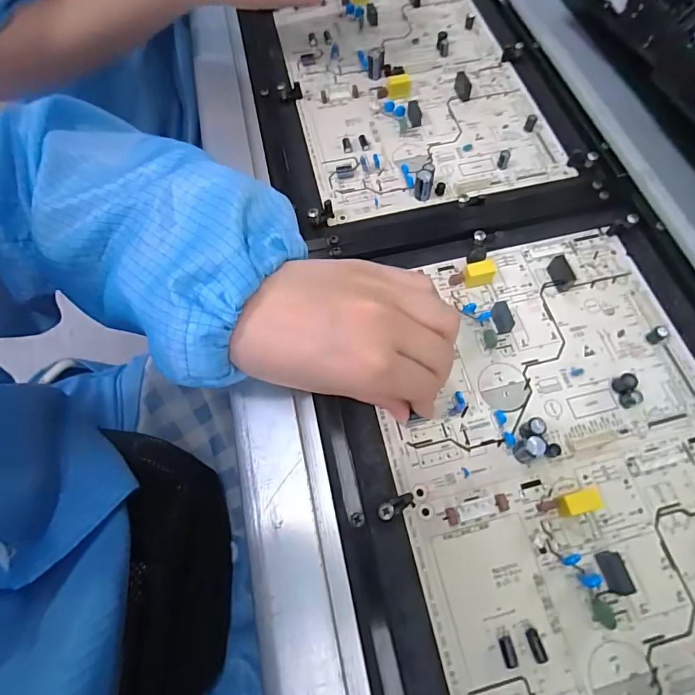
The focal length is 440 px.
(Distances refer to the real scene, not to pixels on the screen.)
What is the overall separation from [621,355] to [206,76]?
0.423 m

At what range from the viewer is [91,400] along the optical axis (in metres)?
0.465

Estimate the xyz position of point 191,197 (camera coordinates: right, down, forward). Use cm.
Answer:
(-7.8, -7.6, 21.5)

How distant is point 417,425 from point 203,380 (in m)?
0.124

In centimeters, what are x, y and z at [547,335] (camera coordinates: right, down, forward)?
(13.0, -0.9, 27.9)

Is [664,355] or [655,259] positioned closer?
[664,355]

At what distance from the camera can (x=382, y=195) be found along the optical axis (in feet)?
1.075

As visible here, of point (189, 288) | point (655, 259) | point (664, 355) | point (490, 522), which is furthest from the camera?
point (655, 259)

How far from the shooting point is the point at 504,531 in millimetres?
239

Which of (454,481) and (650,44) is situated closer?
(454,481)

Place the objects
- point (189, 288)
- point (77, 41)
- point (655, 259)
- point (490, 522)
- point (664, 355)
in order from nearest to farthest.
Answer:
point (189, 288) < point (490, 522) < point (664, 355) < point (655, 259) < point (77, 41)

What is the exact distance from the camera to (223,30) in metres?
0.382

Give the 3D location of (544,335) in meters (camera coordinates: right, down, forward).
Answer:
(0.129, -0.009, 0.279)

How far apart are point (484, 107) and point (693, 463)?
0.304 meters

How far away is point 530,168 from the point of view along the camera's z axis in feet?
1.081

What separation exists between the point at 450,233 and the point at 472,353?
0.285ft

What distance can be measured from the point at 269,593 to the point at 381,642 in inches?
2.35

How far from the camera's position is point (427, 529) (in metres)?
0.241

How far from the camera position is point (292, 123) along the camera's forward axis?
14.46 inches

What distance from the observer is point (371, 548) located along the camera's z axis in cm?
24.0

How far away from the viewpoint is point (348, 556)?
0.240m

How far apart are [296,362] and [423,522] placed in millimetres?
116
